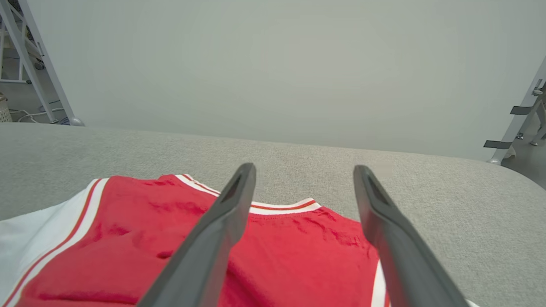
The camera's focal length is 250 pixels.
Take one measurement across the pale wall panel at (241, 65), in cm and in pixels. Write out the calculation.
Physical size ≈ 117.5 cm
Opposite edges: (53, 65), (540, 65)
Size in the image = 540 - 53 = 487 px
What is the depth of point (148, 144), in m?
0.37
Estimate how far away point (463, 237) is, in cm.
24.4
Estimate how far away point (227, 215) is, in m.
0.08
